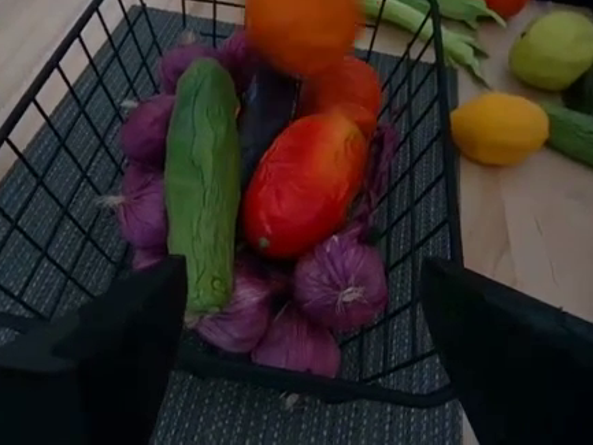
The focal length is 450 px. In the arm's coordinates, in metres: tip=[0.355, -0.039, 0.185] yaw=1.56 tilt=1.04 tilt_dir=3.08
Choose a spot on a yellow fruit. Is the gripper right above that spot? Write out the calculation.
Yellow fruit: pixel (500, 123)
Spot straight below the gripper: (283, 374)
Offset right in the image ≈ 0.187 m
Offset up in the image ≈ 0.219 m
Image right, in the arm's axes = (cos(yaw), sin(yaw)) = (cos(1.56), sin(1.56)) = (0.011, 1.000)
Image up, in the arm's axes = (-sin(yaw), cos(yaw)) = (-1.000, 0.011)
Move = offset right × image right + offset up × image up = 0.187 × (0.011, 1.000) + 0.219 × (-1.000, 0.011) = (-0.217, 0.189) m
Goal = tip + move = (0.355, -0.039) + (-0.217, 0.189) = (0.138, 0.150) m
Length of the move = √((-0.217)² + 0.189²) = 0.288 m
Lined up (within 0.02 m)? 0.288 ≥ 0.02, so no
